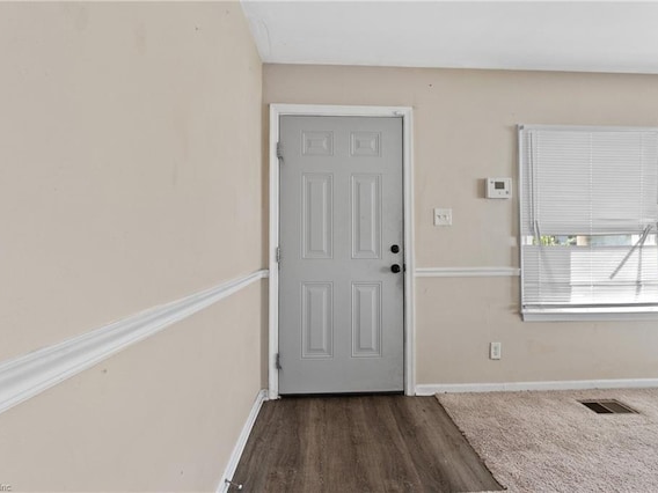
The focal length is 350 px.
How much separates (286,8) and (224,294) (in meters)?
1.59

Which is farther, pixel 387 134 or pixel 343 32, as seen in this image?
pixel 387 134

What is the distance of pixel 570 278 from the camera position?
2517mm

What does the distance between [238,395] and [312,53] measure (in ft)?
7.17

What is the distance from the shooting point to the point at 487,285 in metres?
2.54

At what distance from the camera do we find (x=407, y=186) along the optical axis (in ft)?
8.20

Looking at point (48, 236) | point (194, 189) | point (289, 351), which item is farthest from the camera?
point (289, 351)

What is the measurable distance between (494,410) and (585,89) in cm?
245

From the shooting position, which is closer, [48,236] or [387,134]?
[48,236]

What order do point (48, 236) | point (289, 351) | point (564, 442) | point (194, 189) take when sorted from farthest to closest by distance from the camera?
1. point (289, 351)
2. point (564, 442)
3. point (194, 189)
4. point (48, 236)

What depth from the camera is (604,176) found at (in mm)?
2518

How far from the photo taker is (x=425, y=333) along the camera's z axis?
2.52m

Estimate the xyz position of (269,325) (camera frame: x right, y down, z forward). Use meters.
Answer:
(-0.42, 0.56, 2.47)

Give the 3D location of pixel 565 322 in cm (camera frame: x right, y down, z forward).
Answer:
(178, 57, 255)

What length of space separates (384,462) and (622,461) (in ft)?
3.94

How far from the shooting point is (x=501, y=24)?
2.05m

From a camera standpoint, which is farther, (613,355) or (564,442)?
(613,355)

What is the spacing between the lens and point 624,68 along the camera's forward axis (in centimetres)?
252

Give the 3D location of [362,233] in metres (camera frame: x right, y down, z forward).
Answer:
(0.24, -0.10, 2.51)

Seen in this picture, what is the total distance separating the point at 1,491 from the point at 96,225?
0.42 metres

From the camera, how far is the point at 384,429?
2030 mm

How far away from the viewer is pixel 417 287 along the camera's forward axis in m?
2.52

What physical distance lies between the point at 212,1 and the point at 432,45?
1.50 metres
